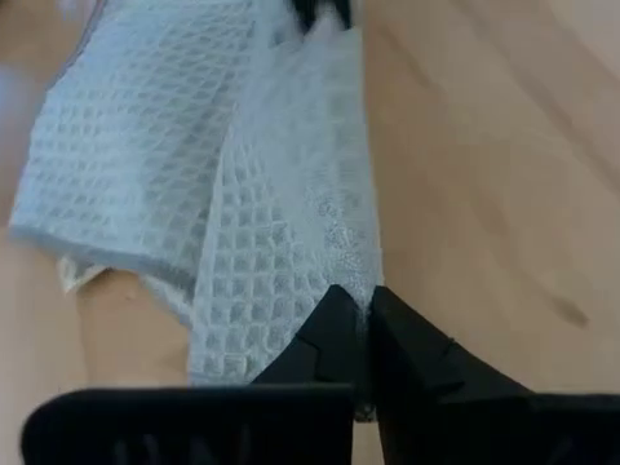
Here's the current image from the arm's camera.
hey which is further back, point (602,109) or point (561,381)
point (602,109)
Give me the depth of point (123,88).
approx. 192 mm
Determine the distance from point (123,88) to point (246,137).
approx. 79 mm
Please verify whether the lens is less than 60 mm from point (485,83). True or false?
false
